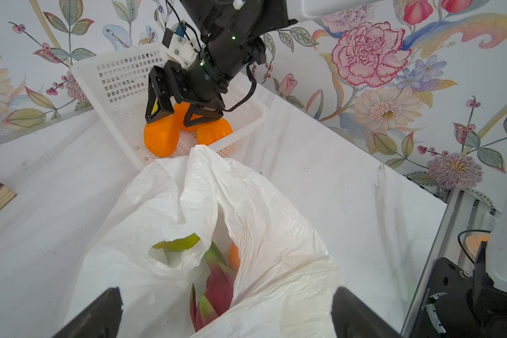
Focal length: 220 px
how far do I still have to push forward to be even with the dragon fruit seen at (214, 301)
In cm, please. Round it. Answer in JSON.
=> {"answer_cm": 10}
